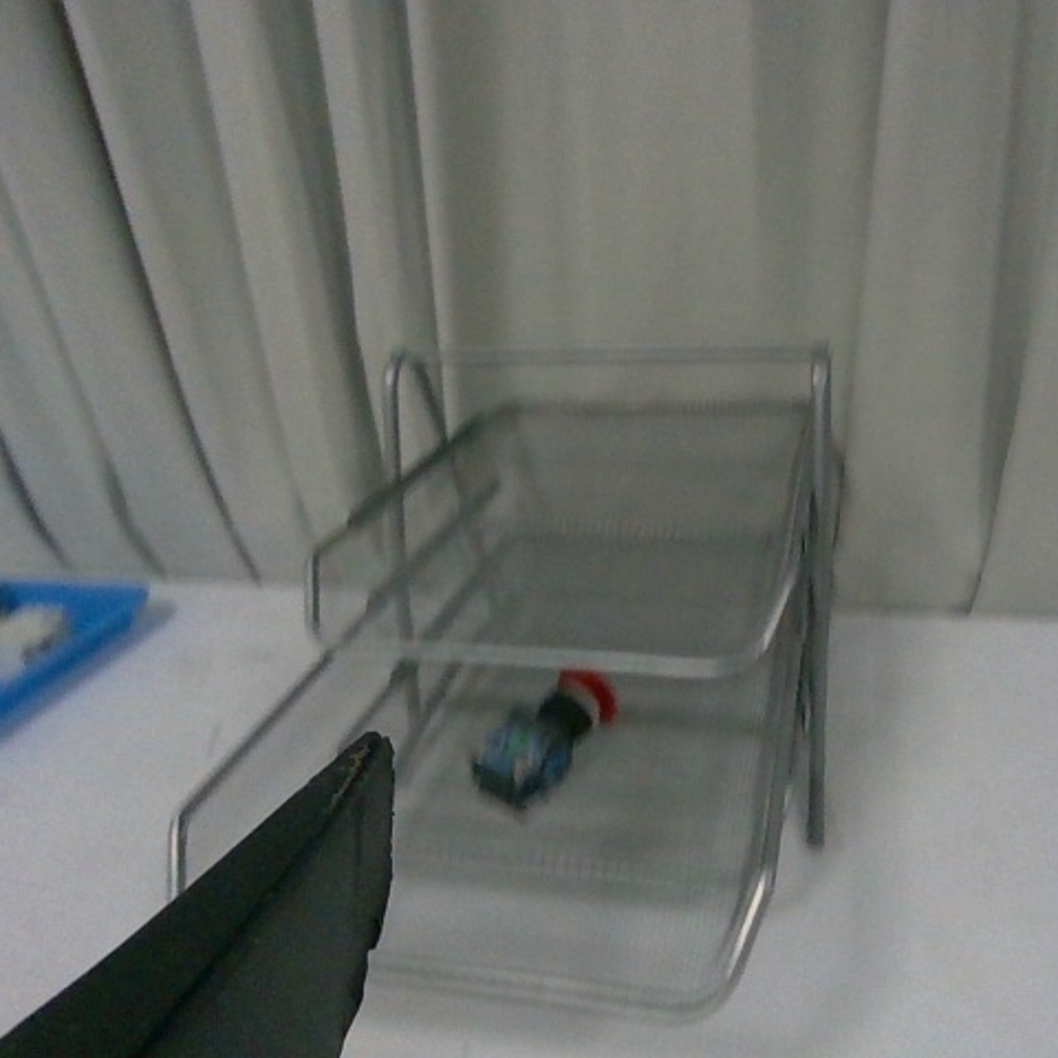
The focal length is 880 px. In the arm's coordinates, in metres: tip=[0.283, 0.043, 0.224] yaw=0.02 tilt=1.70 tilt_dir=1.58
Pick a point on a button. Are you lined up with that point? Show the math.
Button: pixel (587, 695)
Where the gripper would land, going straight down: below the picture
Error right in the picture ≈ -0.049 m
Error up in the picture ≈ 0.315 m
Picture right, in the arm's axes = (cos(yaw), sin(yaw)) = (cos(0.02), sin(0.02)) = (1.000, 0.020)
Picture up, in the arm's axes = (-sin(yaw), cos(yaw)) = (-0.020, 1.000)
Move = error right × picture right + error up × picture up = -0.049 × (1.000, 0.020) + 0.315 × (-0.020, 1.000) = (-0.055, 0.314) m
Goal = tip + move = (0.283, 0.043) + (-0.055, 0.314) = (0.228, 0.357) m
Distance to move = √((-0.055)² + 0.314²) = 0.319 m
Lined up (within 0.02 m)? 0.319 ≥ 0.02, so no
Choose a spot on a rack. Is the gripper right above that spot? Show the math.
Rack: pixel (757, 882)
Where the gripper would land, going straight down: below the picture
Error right in the picture ≈ 0.025 m
Error up in the picture ≈ 0.178 m
Picture right, in the arm's axes = (cos(yaw), sin(yaw)) = (cos(0.02), sin(0.02)) = (1.000, 0.020)
Picture up, in the arm's axes = (-sin(yaw), cos(yaw)) = (-0.020, 1.000)
Move = error right × picture right + error up × picture up = 0.025 × (1.000, 0.020) + 0.178 × (-0.020, 1.000) = (0.021, 0.178) m
Goal = tip + move = (0.283, 0.043) + (0.021, 0.178) = (0.304, 0.221) m
Distance to move = √(0.021² + 0.178²) = 0.179 m
Lined up (within 0.02 m)? 0.179 ≥ 0.02, so no
